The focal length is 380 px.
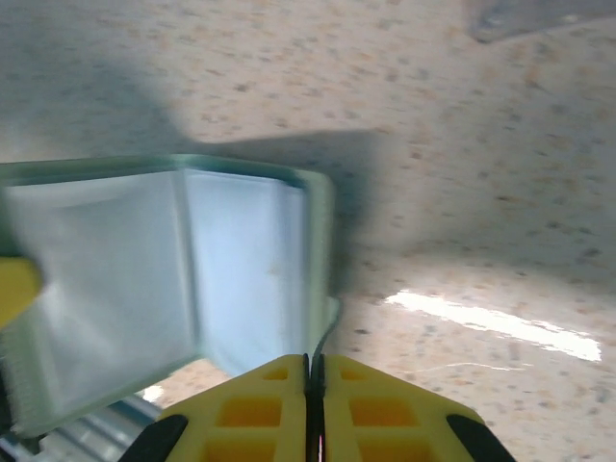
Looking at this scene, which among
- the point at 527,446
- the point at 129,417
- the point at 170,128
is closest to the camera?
the point at 527,446

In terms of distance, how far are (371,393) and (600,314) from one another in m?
0.09

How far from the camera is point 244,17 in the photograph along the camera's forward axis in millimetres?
146

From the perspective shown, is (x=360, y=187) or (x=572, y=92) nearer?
(x=572, y=92)

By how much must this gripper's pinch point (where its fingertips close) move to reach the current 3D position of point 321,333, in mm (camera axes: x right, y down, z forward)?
(3, 3, 52)

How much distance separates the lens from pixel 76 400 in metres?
0.15

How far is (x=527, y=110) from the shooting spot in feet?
0.36

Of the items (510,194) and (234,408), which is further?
(510,194)

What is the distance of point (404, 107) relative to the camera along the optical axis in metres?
0.12

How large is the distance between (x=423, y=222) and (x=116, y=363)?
139 mm

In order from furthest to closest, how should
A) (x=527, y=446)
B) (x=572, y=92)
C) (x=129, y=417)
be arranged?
(x=129, y=417)
(x=527, y=446)
(x=572, y=92)

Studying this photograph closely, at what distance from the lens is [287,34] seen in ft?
0.46

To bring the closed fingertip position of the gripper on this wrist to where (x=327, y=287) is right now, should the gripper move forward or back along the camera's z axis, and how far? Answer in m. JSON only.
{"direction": "forward", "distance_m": 0.061}

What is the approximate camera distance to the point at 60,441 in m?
0.32

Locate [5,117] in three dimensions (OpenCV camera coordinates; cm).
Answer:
(-20.0, -7.7, 24.5)

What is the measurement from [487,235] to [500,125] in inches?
1.35

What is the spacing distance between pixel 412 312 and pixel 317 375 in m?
0.07

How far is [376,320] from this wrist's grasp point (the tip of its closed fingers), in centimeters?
6.1

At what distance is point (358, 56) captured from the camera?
12.8 centimetres

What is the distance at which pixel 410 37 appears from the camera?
11.9 centimetres

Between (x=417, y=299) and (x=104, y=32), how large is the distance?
7.60 inches

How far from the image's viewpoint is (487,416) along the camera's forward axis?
0.14 m

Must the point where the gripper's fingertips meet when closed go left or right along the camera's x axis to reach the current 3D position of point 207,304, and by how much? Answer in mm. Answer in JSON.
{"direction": "left", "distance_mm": 48}

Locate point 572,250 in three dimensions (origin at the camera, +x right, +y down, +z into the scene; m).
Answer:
(0.079, 0.005, 0.112)

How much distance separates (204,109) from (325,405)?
13.9 centimetres

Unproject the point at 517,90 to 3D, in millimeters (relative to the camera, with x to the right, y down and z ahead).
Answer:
(61, -42, 109)
